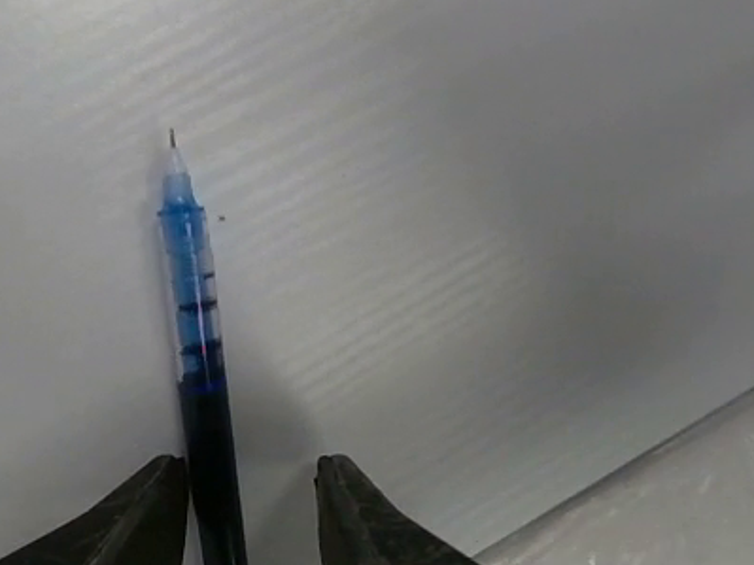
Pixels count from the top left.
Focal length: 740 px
How far forward along the tool axis does the thin blue pen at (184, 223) sit relative to the gripper's fingertips (centimeters)? Format: JSON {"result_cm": 2.5}
Tell me the sideways offset of the thin blue pen relative to the end effector. Give it in centimeters. Format: JSON Use signs: + is right. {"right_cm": -1.0}
